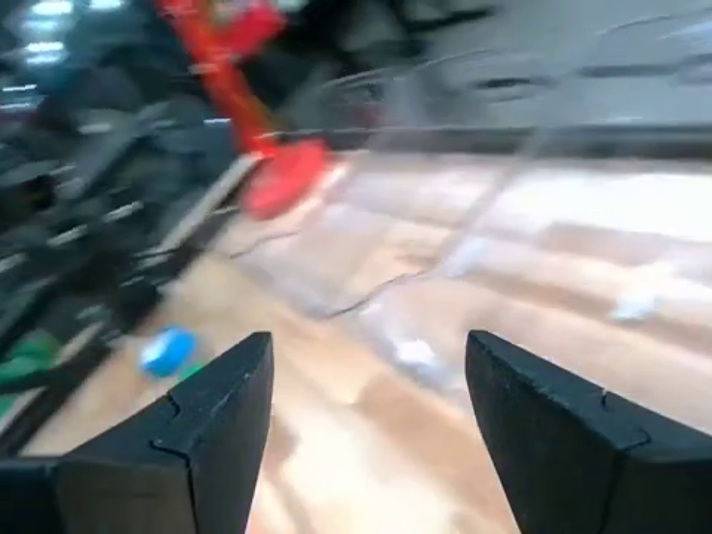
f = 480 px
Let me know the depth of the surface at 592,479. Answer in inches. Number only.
2.6
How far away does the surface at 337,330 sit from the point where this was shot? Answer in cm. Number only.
44.0
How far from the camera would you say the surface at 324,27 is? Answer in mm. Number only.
3231
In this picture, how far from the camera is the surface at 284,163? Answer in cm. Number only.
71.7
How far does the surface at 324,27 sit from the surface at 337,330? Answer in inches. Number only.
128.6
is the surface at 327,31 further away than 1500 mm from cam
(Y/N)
Y.
